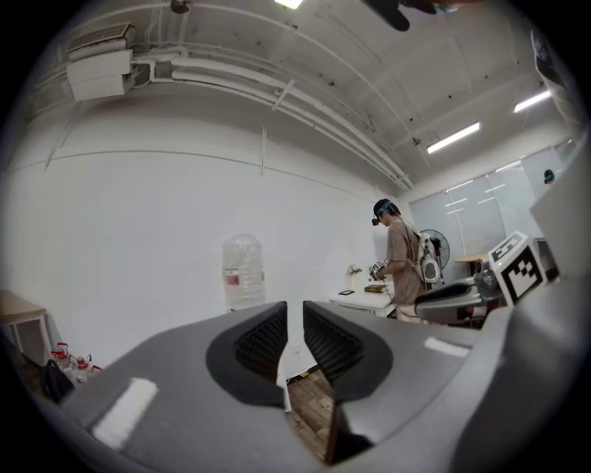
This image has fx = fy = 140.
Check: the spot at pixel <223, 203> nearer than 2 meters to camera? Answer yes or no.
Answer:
Yes
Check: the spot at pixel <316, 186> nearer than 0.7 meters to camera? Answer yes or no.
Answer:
No
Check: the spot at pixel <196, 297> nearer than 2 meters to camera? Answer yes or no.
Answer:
Yes
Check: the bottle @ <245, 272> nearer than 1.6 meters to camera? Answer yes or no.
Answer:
Yes
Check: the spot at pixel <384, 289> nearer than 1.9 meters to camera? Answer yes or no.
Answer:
Yes
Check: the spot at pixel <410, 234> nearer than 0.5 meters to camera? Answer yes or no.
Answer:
No
